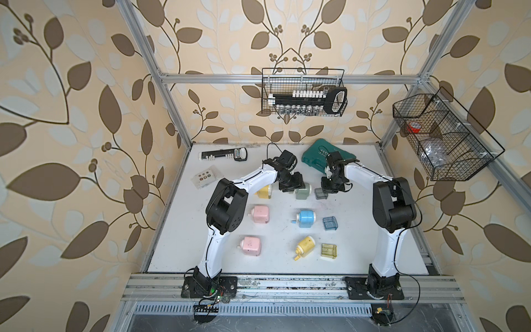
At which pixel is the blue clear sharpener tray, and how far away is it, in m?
(330, 223), 0.920 m
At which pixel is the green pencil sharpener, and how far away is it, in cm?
(301, 194), 95.6 cm
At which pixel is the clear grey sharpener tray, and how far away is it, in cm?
(320, 195), 100.0 cm
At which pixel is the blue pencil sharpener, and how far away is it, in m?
(305, 218), 0.850 m
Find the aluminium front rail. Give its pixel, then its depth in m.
(148, 289), 0.764 m
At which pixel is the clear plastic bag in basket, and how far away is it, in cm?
(434, 152), 71.2 cm
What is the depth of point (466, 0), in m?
0.702
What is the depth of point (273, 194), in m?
1.008
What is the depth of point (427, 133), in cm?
84.6
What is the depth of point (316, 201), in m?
0.989
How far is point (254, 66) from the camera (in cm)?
90.6
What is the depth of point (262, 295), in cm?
74.2
